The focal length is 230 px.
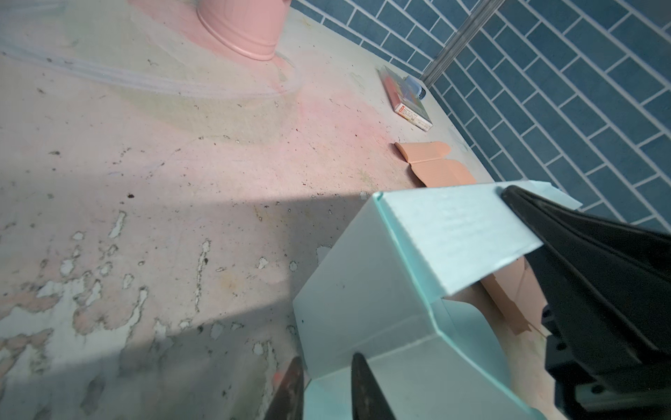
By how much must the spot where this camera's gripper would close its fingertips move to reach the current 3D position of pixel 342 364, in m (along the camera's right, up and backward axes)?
(0.008, -0.009, -0.018)

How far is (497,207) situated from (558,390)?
9.9cm

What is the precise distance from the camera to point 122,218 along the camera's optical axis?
0.445ft

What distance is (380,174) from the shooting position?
0.316 m

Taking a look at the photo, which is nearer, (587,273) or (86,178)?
(587,273)

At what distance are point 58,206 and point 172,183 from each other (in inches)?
2.14

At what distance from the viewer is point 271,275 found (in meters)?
0.165

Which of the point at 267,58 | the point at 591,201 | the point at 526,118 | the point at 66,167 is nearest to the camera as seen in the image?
the point at 66,167

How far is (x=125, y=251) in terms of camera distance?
0.129 metres

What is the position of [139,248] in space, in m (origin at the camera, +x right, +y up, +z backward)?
(-0.106, -0.010, -0.133)

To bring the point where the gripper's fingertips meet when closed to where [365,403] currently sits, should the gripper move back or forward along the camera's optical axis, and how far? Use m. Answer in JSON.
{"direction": "back", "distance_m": 0.026}

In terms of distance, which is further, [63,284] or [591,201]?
[591,201]

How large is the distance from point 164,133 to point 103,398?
156mm

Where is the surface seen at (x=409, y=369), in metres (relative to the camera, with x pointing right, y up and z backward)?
(0.030, -0.047, -0.085)

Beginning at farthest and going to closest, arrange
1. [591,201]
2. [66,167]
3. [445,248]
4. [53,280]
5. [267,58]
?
[591,201] → [267,58] → [66,167] → [53,280] → [445,248]

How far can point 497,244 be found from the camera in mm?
97

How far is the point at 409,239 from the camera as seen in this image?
7.9 centimetres

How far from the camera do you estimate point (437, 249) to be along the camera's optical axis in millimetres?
80

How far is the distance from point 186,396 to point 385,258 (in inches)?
4.49

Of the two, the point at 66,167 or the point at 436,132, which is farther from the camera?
the point at 436,132

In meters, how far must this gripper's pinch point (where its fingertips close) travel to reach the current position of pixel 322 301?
0.036

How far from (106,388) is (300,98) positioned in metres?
0.304

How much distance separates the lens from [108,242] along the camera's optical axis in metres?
0.127

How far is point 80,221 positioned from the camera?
12.5 centimetres

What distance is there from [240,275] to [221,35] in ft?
0.872

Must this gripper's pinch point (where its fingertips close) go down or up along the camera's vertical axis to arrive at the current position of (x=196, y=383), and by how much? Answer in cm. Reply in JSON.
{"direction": "down", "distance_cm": 2.1}

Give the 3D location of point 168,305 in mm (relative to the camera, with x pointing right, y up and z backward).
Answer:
(-85, -38, -127)
